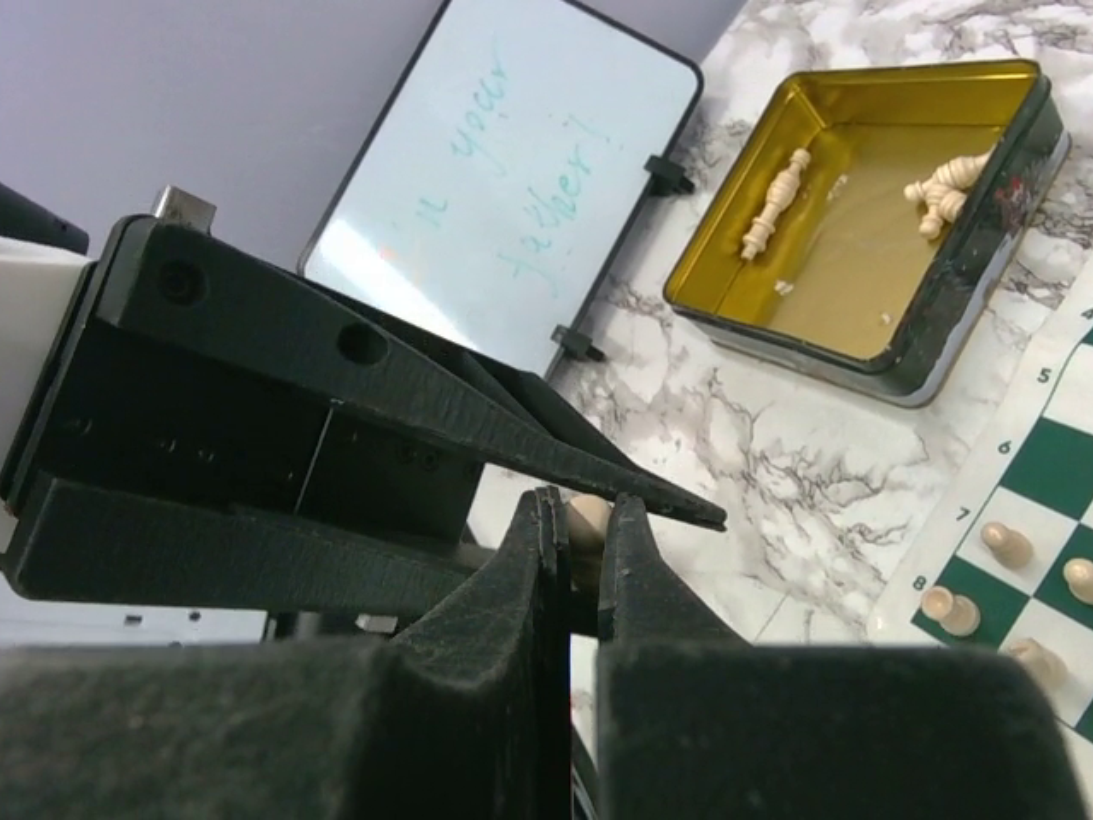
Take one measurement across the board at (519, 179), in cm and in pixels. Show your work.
Physical size: about 20.4 cm
Edges: (386, 108), (622, 235)
Size in pixels = sqrt((622 - 386)^2 + (235 - 108)^2) = 268 px
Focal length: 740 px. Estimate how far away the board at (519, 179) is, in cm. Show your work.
Distance from the camera = focal length * physical size / size in pixels = 740 * 20.4 / 268 = 56.3 cm
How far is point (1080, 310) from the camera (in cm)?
34.2
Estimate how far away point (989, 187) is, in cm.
34.4
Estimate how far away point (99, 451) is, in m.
0.132
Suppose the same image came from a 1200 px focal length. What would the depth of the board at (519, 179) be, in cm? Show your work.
Distance from the camera = focal length * physical size / size in pixels = 1200 * 20.4 / 268 = 91.3 cm
